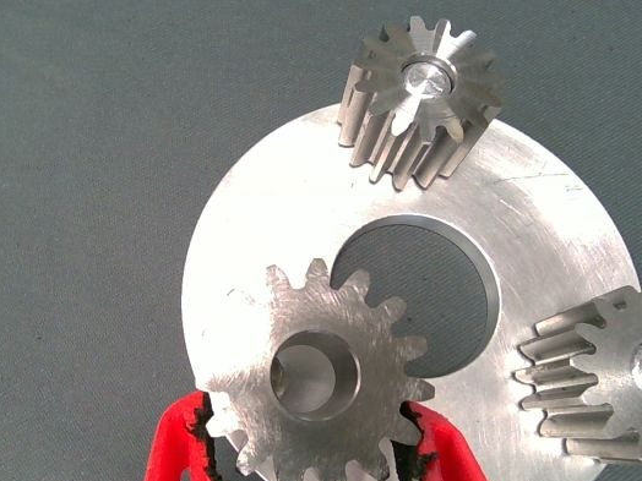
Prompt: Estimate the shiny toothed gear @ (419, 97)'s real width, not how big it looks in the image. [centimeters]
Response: 3.9

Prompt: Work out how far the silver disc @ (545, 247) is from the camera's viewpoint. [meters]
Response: 0.142

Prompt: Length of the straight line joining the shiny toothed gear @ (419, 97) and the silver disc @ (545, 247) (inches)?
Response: 2.4

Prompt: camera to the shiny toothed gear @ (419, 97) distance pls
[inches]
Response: 4.9

